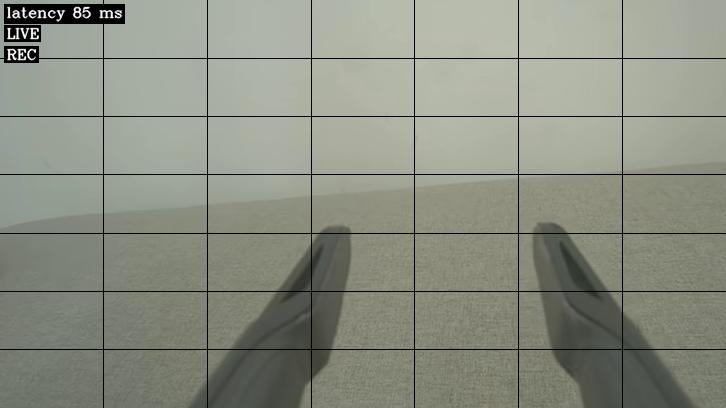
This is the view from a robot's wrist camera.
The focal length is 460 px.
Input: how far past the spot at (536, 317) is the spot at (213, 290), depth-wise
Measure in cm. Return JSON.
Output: {"answer_cm": 11.7}
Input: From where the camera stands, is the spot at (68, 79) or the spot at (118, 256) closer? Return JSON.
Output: {"answer": "spot at (118, 256)"}
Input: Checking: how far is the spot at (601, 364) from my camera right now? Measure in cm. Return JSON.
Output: {"answer_cm": 6.8}
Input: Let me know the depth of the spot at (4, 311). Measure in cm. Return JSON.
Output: {"answer_cm": 43.9}
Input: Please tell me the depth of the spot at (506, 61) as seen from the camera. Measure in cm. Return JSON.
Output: {"answer_cm": 54.5}
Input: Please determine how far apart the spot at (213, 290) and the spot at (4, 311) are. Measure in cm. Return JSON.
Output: {"answer_cm": 19.4}
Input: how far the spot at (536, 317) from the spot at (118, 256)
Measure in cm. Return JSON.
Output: {"answer_cm": 39.8}
